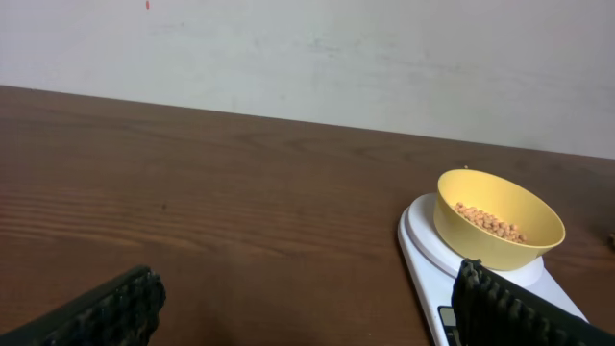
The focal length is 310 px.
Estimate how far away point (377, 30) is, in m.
0.539
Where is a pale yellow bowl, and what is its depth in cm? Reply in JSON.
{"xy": [471, 186], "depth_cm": 36.2}
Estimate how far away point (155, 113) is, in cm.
53.9
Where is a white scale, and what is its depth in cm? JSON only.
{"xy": [432, 260], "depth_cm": 30.4}
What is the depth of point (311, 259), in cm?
32.0
